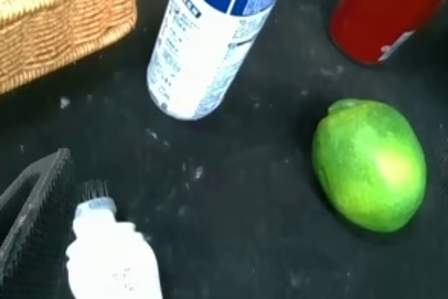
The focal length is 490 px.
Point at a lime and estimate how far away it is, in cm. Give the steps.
Location: (368, 153)
Edges: (369, 101), (369, 229)
Size in the image = 229 - 101 = 128 px
Actual size: about 7.6 cm
Distance = focal length * actual size / size in the image = 490 * 7.6 / 128 = 29.1 cm
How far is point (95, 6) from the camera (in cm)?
28.0
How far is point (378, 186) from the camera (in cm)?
27.8
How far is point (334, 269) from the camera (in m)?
0.304
